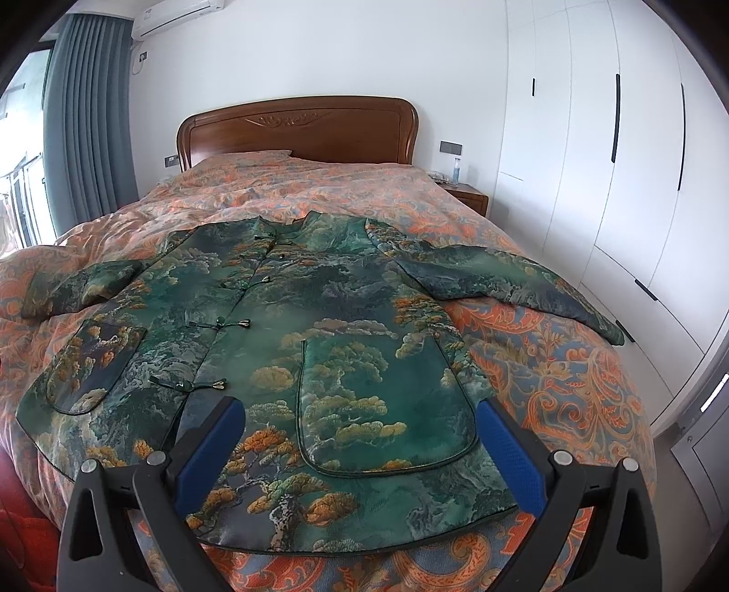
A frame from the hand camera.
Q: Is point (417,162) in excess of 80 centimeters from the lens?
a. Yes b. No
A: a
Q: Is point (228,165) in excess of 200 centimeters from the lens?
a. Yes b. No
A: b
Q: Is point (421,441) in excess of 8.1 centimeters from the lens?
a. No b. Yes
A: b
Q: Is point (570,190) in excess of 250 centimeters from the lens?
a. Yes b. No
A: b
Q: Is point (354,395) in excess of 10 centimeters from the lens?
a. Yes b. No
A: a
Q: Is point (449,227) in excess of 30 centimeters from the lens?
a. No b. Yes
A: b
